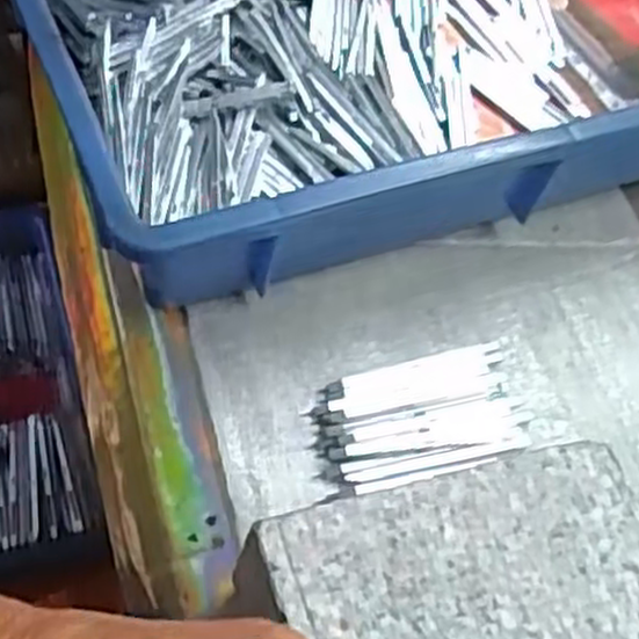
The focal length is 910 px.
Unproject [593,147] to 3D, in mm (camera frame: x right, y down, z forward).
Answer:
(129, -82, 453)

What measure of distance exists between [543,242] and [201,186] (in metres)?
0.191

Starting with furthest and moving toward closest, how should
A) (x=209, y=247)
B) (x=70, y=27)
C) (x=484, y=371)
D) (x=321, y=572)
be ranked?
(x=70, y=27) > (x=484, y=371) > (x=209, y=247) > (x=321, y=572)

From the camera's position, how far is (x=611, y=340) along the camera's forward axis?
48.2 cm

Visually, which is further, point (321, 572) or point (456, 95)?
point (456, 95)

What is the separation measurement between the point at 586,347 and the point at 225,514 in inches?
8.05

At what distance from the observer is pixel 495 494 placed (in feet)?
1.100

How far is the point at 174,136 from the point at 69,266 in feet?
0.334

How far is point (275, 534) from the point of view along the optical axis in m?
0.312

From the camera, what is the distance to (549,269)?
0.501 meters

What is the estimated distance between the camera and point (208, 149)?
46.4cm

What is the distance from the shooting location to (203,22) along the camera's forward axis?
0.511 metres

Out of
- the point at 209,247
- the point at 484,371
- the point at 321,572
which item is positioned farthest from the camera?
the point at 484,371

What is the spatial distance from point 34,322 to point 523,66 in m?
0.406

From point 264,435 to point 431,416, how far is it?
7.8 centimetres

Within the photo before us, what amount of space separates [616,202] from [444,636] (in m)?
0.315

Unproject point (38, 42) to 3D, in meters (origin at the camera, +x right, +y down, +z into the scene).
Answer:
(-0.134, -0.132, 0.426)

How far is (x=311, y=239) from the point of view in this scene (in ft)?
1.391

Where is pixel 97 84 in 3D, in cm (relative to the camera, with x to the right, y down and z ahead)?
(-12.0, -12.7, 48.5)

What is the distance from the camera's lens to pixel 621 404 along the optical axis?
461mm

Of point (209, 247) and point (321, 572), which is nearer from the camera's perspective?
point (321, 572)

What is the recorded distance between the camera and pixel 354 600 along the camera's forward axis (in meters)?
0.305
